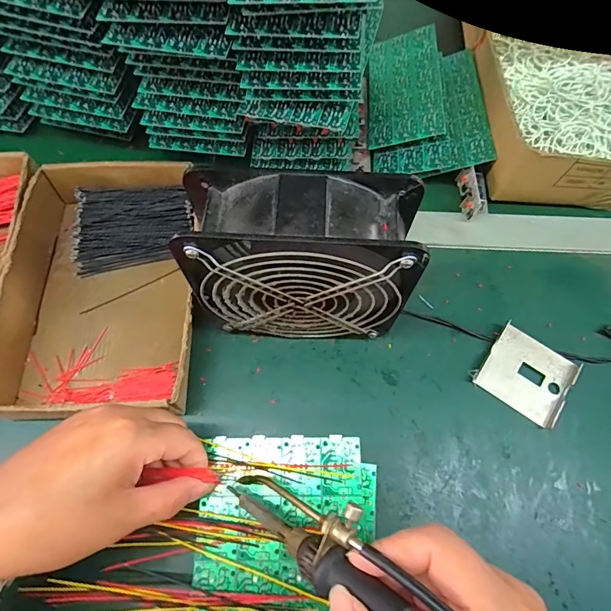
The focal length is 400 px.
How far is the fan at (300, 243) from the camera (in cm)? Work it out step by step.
Opposite edges: (170, 249), (430, 259)
Actual size: about 19.3 cm
Apparent size = sqrt((430 - 170)^2 + (259 - 249)^2) = 260 px
Depth = focal length * actual size / apparent size = 400 * 19.3 / 260 = 29.7 cm
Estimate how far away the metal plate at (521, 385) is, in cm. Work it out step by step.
Opposite edges: (487, 355), (565, 401)
Actual size: about 7.8 cm
Apparent size = sqrt((565 - 487)^2 + (401 - 355)^2) = 91 px
Depth = focal length * actual size / apparent size = 400 * 7.8 / 91 = 34.3 cm
